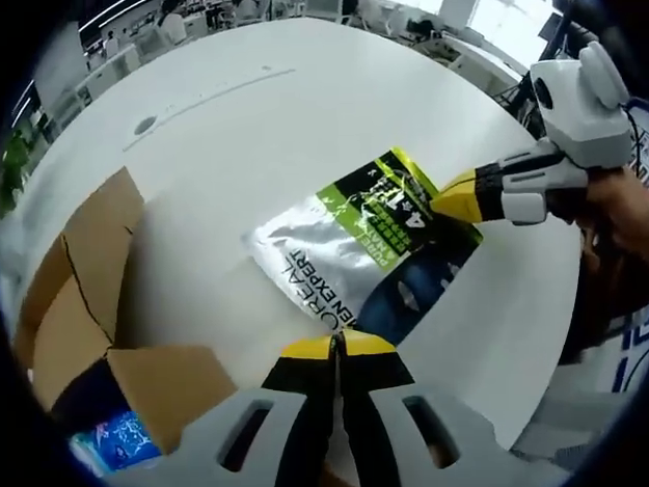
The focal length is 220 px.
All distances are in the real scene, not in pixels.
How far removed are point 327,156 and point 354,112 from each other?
0.09 m

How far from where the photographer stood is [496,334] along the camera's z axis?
13.4cm

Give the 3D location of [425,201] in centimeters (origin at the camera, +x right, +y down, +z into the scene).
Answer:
(8.4, -3.5, 16.9)

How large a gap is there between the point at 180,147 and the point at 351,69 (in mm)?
294

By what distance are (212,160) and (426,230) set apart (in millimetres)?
201

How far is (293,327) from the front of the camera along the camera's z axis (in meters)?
0.13

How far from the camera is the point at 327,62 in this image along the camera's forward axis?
0.952ft

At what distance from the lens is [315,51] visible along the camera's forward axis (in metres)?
0.32

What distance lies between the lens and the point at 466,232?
164mm

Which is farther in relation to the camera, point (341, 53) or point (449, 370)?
point (341, 53)

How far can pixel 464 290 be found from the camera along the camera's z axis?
0.15 metres

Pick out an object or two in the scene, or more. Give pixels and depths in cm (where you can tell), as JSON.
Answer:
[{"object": "brown cardboard shoe box", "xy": [89, 297]}, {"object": "big round white table", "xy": [292, 131], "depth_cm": 20.1}]

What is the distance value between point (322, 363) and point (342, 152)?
178mm

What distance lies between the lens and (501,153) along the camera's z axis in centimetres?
23.6

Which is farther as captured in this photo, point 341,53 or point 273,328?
point 341,53

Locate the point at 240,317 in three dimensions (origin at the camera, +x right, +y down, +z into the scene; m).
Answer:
(-0.055, 0.048, 0.131)

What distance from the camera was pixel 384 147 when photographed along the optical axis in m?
0.20
